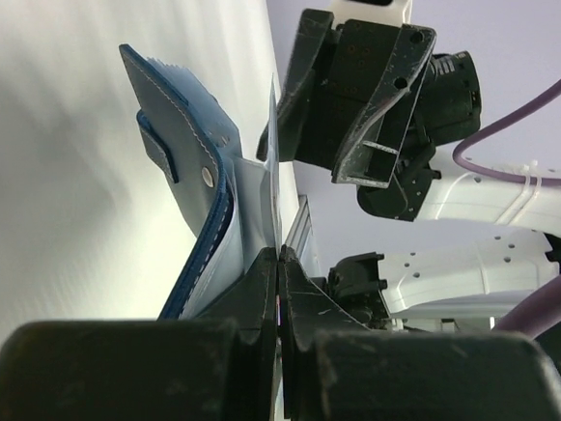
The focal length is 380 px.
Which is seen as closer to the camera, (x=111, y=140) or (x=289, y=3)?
(x=111, y=140)

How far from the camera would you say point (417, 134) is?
338 millimetres

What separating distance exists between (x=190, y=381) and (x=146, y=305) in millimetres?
234

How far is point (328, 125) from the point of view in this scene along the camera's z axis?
0.263 m

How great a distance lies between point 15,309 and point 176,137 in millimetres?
100

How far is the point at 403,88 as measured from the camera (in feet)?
0.744

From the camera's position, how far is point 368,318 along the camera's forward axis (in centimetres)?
49.3

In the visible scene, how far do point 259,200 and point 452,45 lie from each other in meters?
0.665

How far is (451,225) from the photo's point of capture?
0.791 meters

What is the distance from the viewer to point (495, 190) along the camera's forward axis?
362 mm

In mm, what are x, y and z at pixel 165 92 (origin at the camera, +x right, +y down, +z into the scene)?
(-45, -47, 148)

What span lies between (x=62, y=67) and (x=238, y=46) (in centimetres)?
30.8

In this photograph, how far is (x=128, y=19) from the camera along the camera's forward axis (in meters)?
0.248

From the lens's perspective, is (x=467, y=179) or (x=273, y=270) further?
(x=467, y=179)

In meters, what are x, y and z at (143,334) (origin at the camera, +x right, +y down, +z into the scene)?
(-0.012, 0.011, 0.034)

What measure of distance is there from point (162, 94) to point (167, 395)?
0.140 m

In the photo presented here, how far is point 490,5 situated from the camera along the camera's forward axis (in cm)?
61.7

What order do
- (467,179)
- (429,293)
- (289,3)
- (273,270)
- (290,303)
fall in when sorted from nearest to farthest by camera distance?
(290,303) → (273,270) → (467,179) → (429,293) → (289,3)

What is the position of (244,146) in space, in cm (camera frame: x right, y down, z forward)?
(-4.4, -7.9, 46.1)

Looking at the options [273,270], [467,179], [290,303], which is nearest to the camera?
[290,303]

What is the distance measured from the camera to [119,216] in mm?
225

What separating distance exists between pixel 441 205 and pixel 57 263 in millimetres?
334
